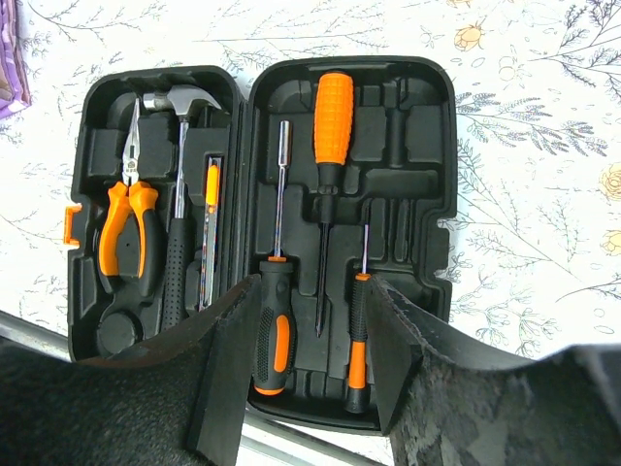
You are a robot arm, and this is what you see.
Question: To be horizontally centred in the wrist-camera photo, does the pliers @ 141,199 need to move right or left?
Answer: right

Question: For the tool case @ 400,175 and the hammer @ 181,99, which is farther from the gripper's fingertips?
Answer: hammer

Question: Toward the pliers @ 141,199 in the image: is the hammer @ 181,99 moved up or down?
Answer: down

